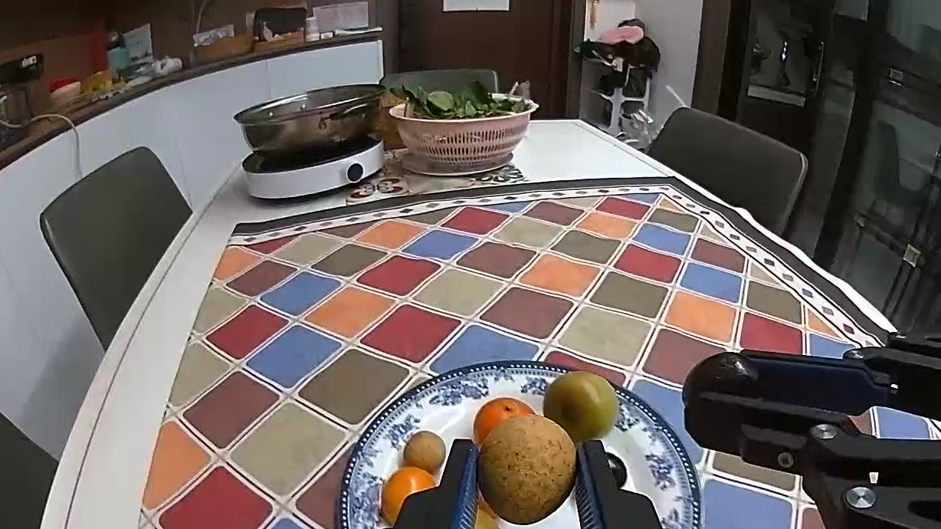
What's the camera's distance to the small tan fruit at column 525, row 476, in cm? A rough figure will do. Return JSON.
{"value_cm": 11}

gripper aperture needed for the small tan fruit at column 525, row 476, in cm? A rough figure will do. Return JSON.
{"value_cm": 2}

